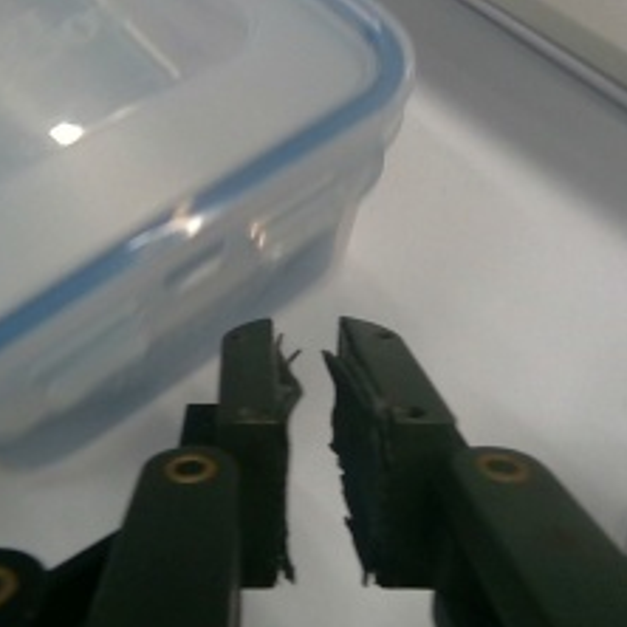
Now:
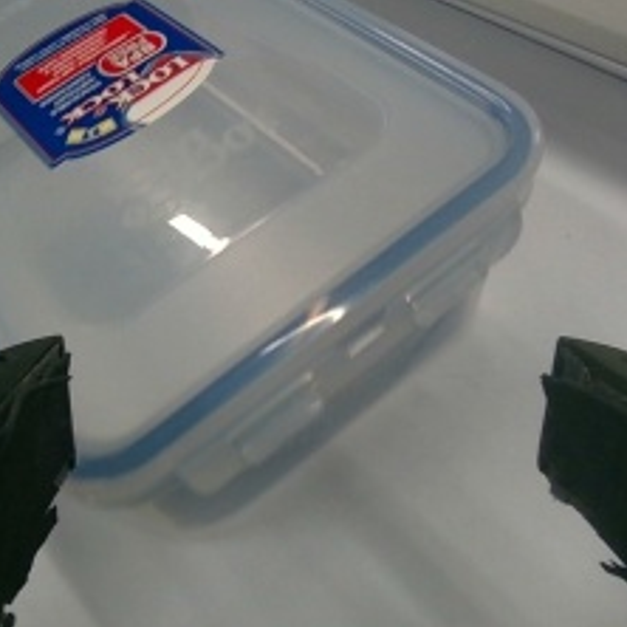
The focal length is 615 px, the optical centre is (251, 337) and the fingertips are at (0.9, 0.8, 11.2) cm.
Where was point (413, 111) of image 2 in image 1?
[287, 24]
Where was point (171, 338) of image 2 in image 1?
out of view
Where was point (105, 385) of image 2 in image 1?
out of view
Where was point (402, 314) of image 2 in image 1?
[244, 249]
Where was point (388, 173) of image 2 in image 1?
[250, 89]
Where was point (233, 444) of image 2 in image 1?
[37, 381]
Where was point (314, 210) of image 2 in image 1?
[163, 119]
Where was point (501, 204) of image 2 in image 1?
[363, 137]
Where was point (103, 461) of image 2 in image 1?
out of view
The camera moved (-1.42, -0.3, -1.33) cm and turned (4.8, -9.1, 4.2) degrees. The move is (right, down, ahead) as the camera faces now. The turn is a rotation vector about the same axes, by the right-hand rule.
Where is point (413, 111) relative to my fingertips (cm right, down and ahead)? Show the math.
Match in image 1: (287, 24)
Lens distortion: small
With the camera's turn undone = (287, 24) rotated by (-4.8, 9.1, -4.2) degrees = (362, 76)
Parallax in x = 362 − 413 = -51 px
Pixels from centre = 362 − 251 = 111 px
Depth = (focal length × move right − pixels from centre × move ahead) / parallax = (615 × (-1.42) − 111 × (-1.33)) / (-51) = (-873.3 − (-147.63)) / (-51) = -725.67 / (-51) = 14.2 cm
Right of the camera = (x − centre x) × depth / focal length = (413 − 251) × 14.2 / 615 = 3.7 cm
Down from the camera = (y − centre y) × depth / focal length = (111 − 337) × 14.2 / 615 = -5.2 cm
Offset = (right, down, depth) − fingertips = (3.7, -5.2, 14.2) − (0.9, 0.8, 11.2) = (2.8, -6.0, 3.0) cm
Would closing now pinch that exact spot? no
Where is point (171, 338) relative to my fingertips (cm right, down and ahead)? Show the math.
Match in image 1: out of view, so can't triangulate
Depth by eye ≈ 11.2 cm
Right of the camera = (x − centre x) × depth / focal length = (171 − 251) × 11.2 / 615 = -1.5 cm
Down from the camera = (y − centre y) × depth / focal length = (338 − 337) × 11.2 / 615 = 0.0 cm
Offset = (right, down, depth) − fingertips = (-1.5, 0.0, 11.2) − (0.9, 0.8, 11.2) = (-2.4, -0.8, 0.0) cm
Would closing now pinch that exact spot? maybe
